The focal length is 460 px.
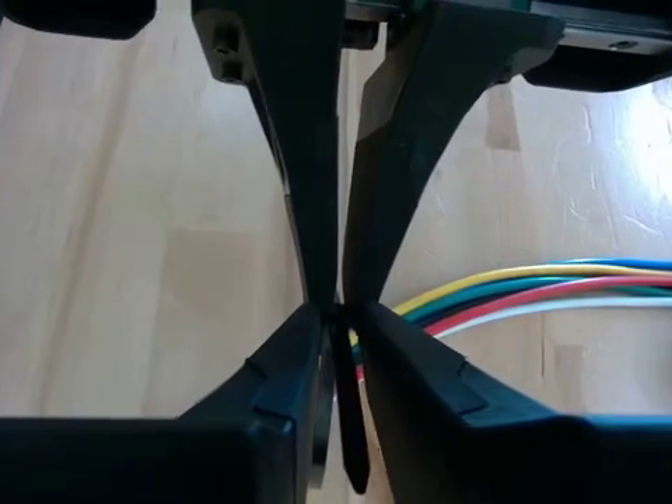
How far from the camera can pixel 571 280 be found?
0.738 ft

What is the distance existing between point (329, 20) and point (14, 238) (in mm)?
184

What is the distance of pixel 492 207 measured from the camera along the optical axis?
9.45 inches

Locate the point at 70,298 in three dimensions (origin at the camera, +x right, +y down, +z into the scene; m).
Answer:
(-0.114, 0.020, 0.187)

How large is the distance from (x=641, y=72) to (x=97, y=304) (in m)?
0.20

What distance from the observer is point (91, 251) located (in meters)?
0.20

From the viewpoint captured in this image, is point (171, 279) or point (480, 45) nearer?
point (480, 45)

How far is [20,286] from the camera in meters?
0.19

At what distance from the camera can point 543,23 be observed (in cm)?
8.6

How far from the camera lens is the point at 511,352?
0.694 ft

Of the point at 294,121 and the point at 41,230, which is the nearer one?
the point at 294,121

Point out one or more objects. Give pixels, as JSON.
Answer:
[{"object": "cables", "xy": [592, 286]}]

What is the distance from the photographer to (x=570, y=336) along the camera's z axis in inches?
8.61

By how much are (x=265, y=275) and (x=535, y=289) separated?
0.420 feet

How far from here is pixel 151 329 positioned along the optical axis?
19.0 centimetres

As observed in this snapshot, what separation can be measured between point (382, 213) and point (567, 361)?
16.8cm

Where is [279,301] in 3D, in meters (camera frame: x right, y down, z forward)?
(-0.026, 0.023, 0.206)
